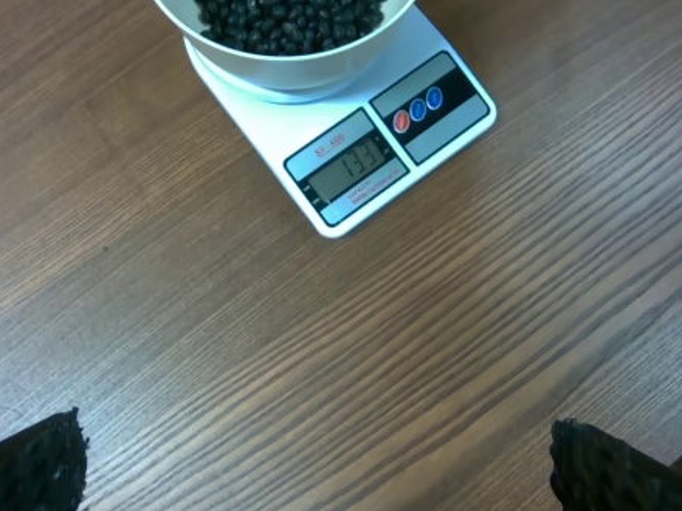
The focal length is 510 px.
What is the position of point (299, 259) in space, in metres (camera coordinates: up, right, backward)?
(-0.003, -0.028, -0.343)

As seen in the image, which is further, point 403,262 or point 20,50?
point 20,50

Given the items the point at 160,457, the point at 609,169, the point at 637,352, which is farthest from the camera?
the point at 609,169

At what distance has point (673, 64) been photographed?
378 mm

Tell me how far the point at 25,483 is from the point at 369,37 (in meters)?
0.24

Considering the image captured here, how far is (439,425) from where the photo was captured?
1.067ft

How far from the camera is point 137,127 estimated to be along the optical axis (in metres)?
0.36

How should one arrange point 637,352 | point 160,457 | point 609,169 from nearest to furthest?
point 160,457 < point 637,352 < point 609,169

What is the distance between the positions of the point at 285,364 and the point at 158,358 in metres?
0.08

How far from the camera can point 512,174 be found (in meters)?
0.36

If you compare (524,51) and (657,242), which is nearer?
(657,242)

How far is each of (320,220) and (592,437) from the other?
0.840 ft

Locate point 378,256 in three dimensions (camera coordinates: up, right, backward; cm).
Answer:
(-0.1, 2.6, -34.4)

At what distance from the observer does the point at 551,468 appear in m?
0.32

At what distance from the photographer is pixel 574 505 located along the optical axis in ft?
0.30

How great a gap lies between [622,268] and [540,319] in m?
0.07

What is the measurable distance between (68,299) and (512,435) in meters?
0.31

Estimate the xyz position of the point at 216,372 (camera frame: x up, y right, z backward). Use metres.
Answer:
(-0.077, -0.082, -0.327)

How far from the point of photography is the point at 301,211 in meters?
0.35

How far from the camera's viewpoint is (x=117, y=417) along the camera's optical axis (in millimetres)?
320

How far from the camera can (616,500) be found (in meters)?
0.08

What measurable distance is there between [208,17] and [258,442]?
0.28m
